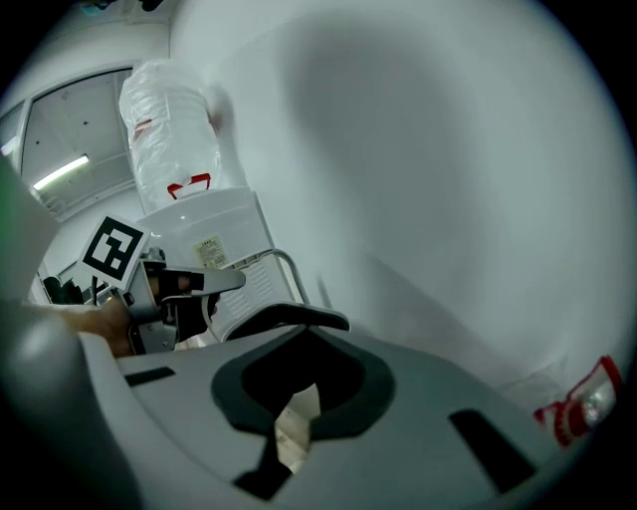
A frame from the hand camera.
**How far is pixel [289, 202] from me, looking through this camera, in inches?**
Pixel [289, 202] appears at a camera distance of 11.8 inches.

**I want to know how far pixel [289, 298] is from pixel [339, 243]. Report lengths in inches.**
A straight line from pixel [289, 298] to pixel [339, 243] would be 11.0 inches long.

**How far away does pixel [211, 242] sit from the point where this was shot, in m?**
From the lens, pixel [211, 242] is about 0.284 meters away.

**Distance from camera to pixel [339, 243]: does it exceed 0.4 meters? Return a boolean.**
false

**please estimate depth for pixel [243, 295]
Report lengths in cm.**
Seen from the camera, pixel [243, 295] lies at a depth of 34.3 centimeters.

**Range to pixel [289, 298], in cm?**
The distance from the camera to pixel [289, 298] is 46.2 centimeters.

